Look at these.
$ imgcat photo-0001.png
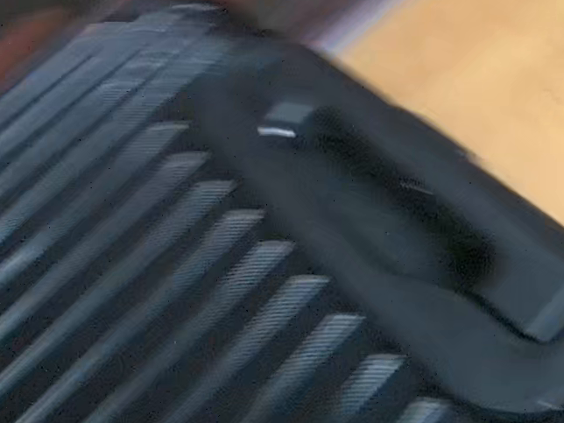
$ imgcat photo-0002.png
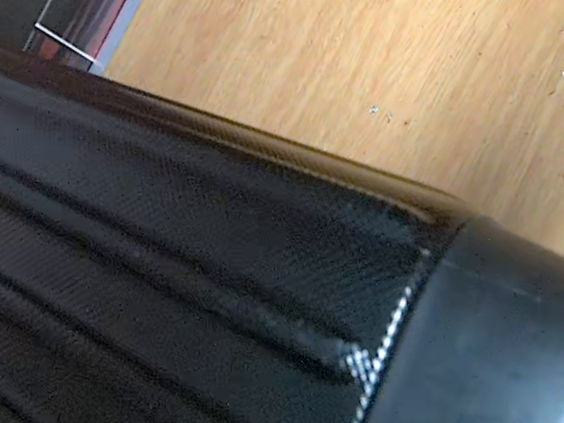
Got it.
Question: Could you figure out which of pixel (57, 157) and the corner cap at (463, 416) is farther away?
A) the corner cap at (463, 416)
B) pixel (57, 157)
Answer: B) pixel (57, 157)

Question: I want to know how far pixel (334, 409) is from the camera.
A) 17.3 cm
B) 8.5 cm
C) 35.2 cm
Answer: B) 8.5 cm

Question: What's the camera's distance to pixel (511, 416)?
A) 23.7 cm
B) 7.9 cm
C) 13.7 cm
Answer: B) 7.9 cm

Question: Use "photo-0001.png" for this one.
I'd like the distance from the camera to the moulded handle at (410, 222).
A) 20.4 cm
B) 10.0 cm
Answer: A) 20.4 cm

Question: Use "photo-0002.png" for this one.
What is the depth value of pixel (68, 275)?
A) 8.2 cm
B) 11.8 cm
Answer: B) 11.8 cm

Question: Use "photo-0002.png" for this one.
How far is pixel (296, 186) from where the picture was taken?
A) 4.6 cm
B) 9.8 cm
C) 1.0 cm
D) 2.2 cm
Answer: B) 9.8 cm

